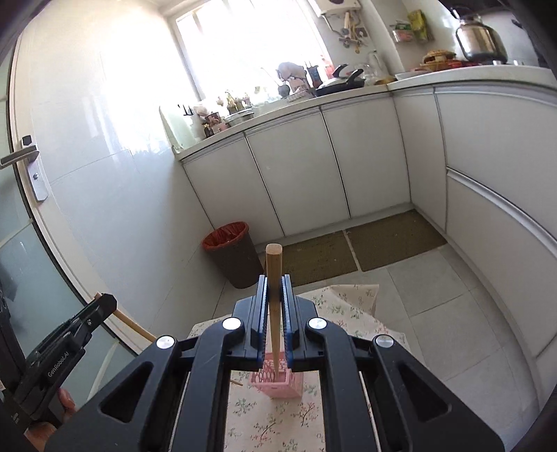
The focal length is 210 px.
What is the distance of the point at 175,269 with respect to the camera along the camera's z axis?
2.832 ft

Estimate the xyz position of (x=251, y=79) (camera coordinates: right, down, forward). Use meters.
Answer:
(-0.179, -1.180, 1.375)

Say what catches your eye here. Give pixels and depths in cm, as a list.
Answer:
- floral cloth [347,312]: 48.1 cm
- pink holder [274,381]: 31.6 cm

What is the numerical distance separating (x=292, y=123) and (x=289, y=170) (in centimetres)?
24.6

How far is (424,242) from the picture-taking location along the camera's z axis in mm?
895

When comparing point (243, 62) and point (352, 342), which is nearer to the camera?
point (352, 342)

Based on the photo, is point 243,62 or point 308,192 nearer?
point 308,192

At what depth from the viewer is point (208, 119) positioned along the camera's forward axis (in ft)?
4.705

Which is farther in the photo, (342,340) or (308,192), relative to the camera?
(308,192)

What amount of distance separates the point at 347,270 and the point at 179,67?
1.869 m

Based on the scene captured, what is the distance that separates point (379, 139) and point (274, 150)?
55.3cm

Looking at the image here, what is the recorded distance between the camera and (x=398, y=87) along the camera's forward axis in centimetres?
70.1

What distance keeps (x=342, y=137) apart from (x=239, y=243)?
0.738 m

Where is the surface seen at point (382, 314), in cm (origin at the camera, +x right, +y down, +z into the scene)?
(40.4, 32.0, 69.3)

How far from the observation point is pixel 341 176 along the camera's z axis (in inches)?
42.21

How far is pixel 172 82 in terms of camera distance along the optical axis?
1.110 metres

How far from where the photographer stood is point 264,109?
1403 mm

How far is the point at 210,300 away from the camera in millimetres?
1048
